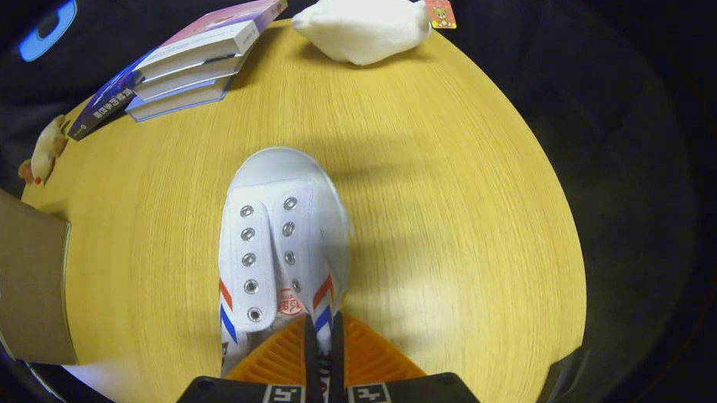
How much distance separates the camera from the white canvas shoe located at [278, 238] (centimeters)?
14.2 centimeters.
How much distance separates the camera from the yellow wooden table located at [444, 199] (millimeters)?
196 millimeters.
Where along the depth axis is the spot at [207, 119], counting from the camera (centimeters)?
25.4 centimeters.
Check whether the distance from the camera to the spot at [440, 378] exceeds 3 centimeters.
Yes.
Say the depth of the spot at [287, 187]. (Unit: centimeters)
15.7 centimeters.
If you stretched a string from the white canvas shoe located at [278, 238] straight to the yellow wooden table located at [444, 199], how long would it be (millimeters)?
130 millimeters.
